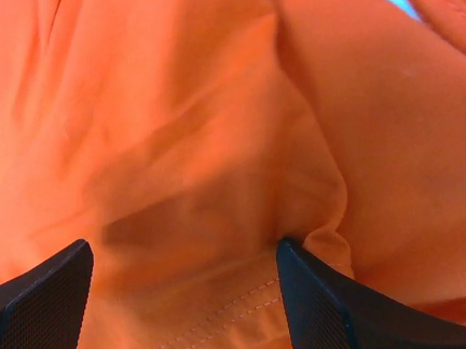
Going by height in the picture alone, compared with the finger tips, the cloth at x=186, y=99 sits higher.
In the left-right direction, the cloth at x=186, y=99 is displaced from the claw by 2mm to the right.
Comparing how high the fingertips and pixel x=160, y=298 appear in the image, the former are higher.
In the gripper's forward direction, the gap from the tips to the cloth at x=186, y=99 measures 32mm.
